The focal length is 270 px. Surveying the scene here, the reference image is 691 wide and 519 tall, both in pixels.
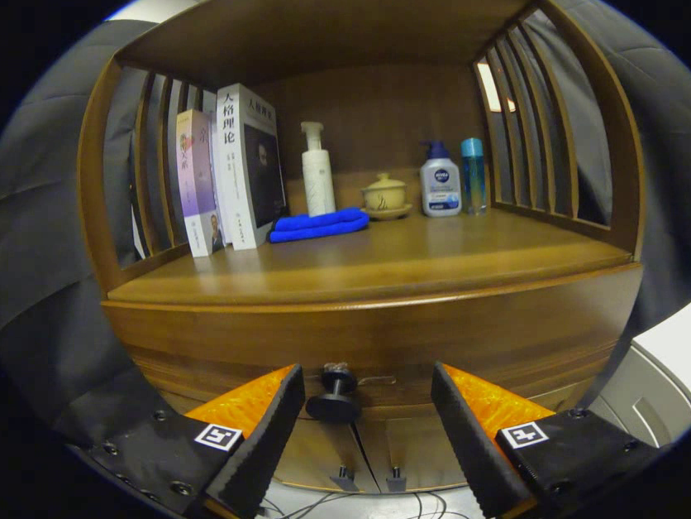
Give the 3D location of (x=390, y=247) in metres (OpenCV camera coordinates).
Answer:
(0.043, -0.013, 0.257)

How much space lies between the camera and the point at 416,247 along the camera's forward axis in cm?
25.0

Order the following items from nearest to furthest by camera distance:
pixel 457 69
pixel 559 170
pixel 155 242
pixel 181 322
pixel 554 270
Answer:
pixel 554 270 → pixel 181 322 → pixel 559 170 → pixel 155 242 → pixel 457 69

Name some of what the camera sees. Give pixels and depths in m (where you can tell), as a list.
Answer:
- lidded cup [384, 194]: 0.388 m
- knob [333, 396]
- blue cloth [316, 222]: 0.344 m
- slim blue bottle [474, 175]: 0.372 m
- white pump bottle [316, 170]: 0.381 m

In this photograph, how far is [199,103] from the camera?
0.366 meters

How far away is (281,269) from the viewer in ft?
0.767

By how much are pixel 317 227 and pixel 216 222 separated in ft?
0.479

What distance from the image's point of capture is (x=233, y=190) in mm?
309

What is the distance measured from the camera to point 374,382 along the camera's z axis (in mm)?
180

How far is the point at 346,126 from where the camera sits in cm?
44.9

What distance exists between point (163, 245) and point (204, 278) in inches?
6.04

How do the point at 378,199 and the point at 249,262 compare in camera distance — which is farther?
the point at 378,199

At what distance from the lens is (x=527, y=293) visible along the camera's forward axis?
148mm

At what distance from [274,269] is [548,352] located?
249mm

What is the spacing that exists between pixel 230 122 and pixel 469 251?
0.328m

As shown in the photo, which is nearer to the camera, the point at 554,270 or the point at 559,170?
the point at 554,270

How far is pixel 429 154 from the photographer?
0.374 metres

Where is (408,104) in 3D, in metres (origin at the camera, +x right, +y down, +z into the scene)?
(0.111, -0.337, 0.423)
